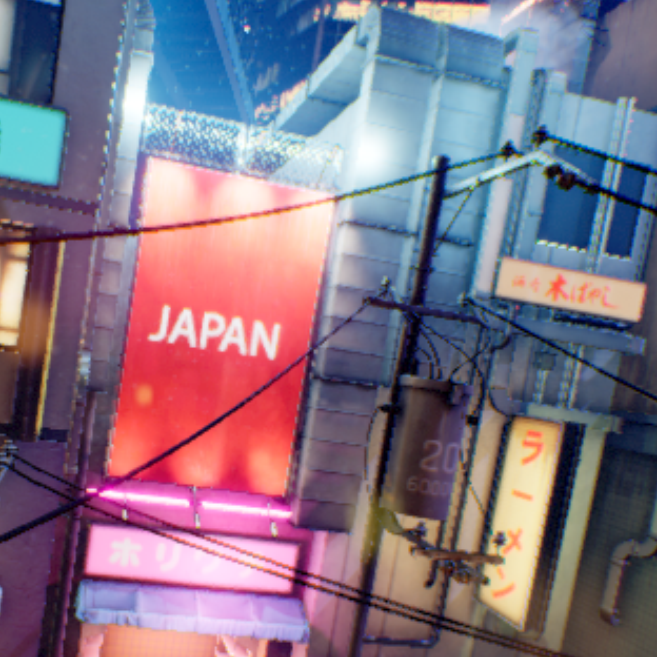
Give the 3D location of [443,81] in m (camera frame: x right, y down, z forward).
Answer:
(1.64, -3.79, 11.91)

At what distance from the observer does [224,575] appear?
11.3 m

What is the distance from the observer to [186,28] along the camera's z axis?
38.7m

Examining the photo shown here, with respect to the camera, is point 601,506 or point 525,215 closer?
point 525,215

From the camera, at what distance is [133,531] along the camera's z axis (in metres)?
10.8

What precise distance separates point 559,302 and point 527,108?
332 centimetres

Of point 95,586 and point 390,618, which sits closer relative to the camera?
point 95,586

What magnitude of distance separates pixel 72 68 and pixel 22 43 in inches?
40.8

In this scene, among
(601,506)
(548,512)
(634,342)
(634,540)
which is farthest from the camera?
(601,506)

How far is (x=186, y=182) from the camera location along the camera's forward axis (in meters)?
10.6

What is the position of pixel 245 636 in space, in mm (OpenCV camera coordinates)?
(-1564, 5871, 12076)

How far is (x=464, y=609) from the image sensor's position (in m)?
12.5

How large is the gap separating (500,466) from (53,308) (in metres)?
8.24

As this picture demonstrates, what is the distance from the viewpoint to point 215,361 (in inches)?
422

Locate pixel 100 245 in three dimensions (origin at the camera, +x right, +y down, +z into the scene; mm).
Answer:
(-3309, -1179, 9488)

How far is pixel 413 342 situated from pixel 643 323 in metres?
8.44

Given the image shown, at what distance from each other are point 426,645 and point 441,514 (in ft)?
17.4

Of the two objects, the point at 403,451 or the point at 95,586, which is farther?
the point at 95,586

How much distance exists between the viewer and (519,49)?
12461 mm

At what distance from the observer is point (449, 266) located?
11916 millimetres

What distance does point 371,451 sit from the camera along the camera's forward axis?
1189 centimetres

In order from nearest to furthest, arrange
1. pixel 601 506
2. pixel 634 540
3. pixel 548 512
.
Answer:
pixel 548 512, pixel 634 540, pixel 601 506

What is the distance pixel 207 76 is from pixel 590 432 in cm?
3819
